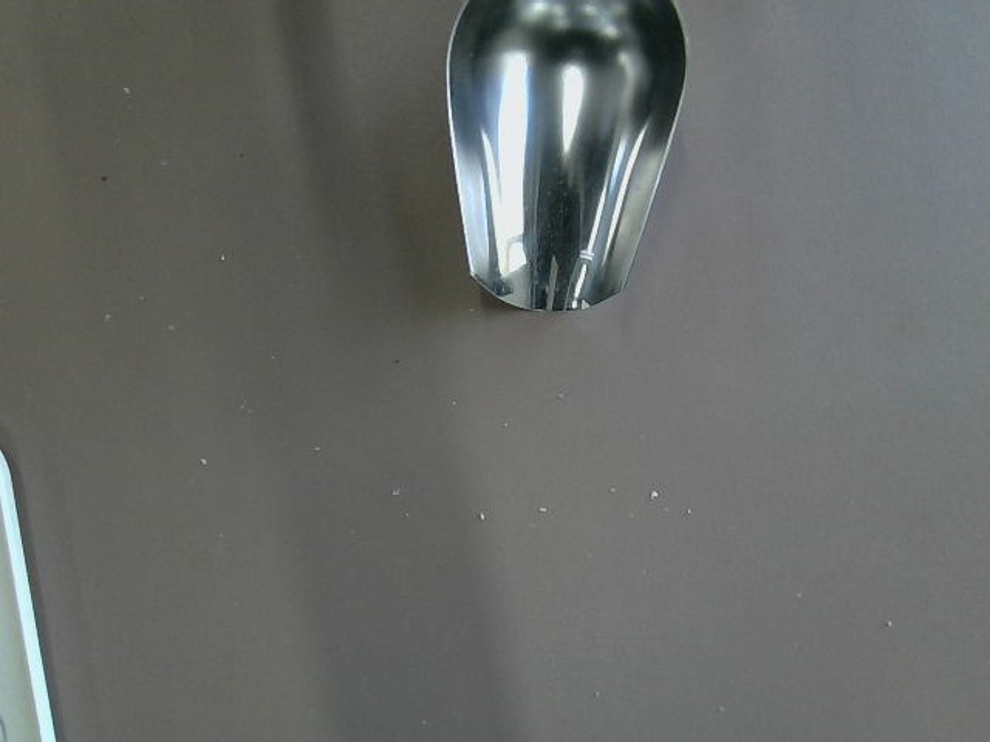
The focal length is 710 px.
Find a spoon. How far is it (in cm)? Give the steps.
Location: (565, 88)
Opposite edges: (455, 155), (665, 155)
Size in pixels = 665 − 455 = 210 px
Real size ≈ 8.8 cm
Depth = focal length × real size ÷ size in pixels = 710 × 8.8 ÷ 210 = 29.8 cm
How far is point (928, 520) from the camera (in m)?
0.323
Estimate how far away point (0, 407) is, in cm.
35.5
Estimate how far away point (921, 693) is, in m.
0.327
